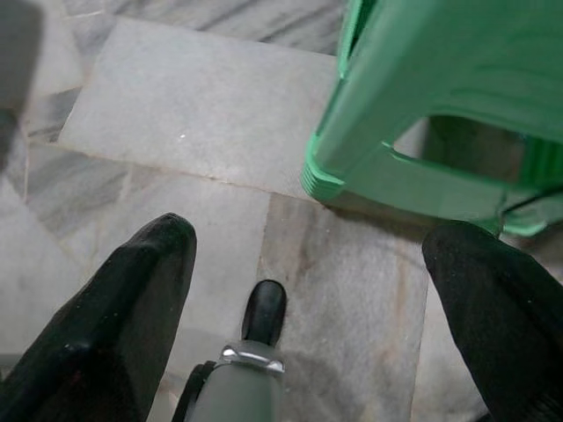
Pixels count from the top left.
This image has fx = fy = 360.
Query: How far from the camera would you say the point at (411, 65) is?
Result: 9.6 inches
Query: Work out how far the point at (16, 142) is from the camera's viewpoint.
Result: 28.1 inches
Query: Does the point at (171, 237) appear deeper in the image than the point at (354, 283)? Return a boolean.
Result: false
Query: Camera-to-point at (261, 205) range?
Result: 26.7 inches
Query: Check whether the distance from the camera to the point at (276, 232) is below 20 inches. Return a boolean.
Result: false
Query: Checking: how far is the point at (199, 184) from my camera right now?
Result: 27.1 inches
Query: So how far is the point at (354, 283) from the point at (16, 142)?
Result: 28.4 inches
